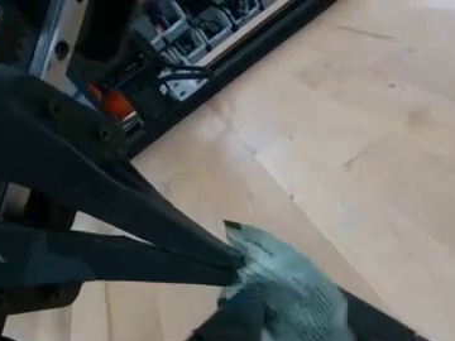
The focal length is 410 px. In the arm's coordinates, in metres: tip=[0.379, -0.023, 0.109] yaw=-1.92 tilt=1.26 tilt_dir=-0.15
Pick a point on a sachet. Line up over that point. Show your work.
Sachet: at (295, 310)
Where the gripper would land: (287, 298)
Error right in the picture ≈ 0.005 m
Error up in the picture ≈ -0.010 m
Picture right, in the arm's axes = (cos(yaw), sin(yaw)) = (cos(-1.92), sin(-1.92)) = (-0.342, -0.940)
Picture up, in the arm's axes = (-sin(yaw), cos(yaw)) = (0.940, -0.342)
Move = error right × picture right + error up × picture up = 0.005 × (-0.342, -0.940) + (-0.010) × (0.940, -0.342) = (-0.011, -0.001) m
Goal = tip + move = (0.379, -0.023) + (-0.011, -0.001) = (0.368, -0.024) m
Length of the move = √((-0.011)² + (-0.001)²) = 0.011 m
Lined up to begin with (within 0.02 m)? 0.011 < 0.02, so yes
